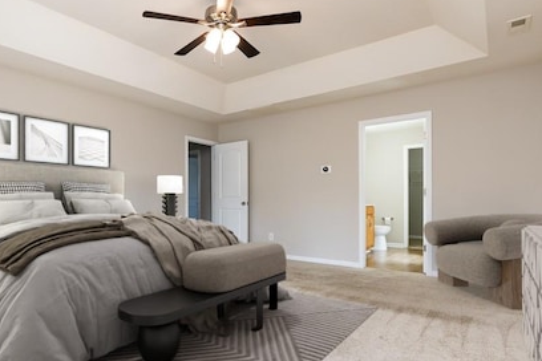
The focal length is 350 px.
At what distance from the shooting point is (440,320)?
2.87 metres

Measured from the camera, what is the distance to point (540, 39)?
3692mm

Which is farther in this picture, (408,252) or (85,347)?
(408,252)

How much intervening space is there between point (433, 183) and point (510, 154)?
0.79 m

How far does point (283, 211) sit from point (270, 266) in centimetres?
320

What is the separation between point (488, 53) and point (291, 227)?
3222mm

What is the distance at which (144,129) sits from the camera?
16.3 feet

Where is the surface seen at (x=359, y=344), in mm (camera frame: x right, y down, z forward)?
(549, 1067, 2326)

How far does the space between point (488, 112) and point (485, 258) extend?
190 cm

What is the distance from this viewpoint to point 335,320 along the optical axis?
2752 millimetres

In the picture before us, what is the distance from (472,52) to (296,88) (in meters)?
1.96

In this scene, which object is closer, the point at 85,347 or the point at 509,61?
the point at 85,347

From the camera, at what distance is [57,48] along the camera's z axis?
3.38 m

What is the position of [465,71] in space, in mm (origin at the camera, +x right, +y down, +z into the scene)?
(2111, -1204, 4396)

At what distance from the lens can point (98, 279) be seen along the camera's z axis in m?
1.84

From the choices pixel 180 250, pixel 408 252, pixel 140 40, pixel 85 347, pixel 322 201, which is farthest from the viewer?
pixel 408 252

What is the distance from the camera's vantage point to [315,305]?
3106mm

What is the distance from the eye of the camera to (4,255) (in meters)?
1.79

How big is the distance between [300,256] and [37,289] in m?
4.37

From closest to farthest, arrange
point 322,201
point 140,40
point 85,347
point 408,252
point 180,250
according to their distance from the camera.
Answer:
point 85,347 < point 180,250 < point 140,40 < point 322,201 < point 408,252

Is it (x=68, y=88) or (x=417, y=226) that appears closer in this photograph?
(x=68, y=88)

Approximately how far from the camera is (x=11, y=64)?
339cm

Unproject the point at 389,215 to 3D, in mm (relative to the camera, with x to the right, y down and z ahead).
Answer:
(2336, 747, 7591)
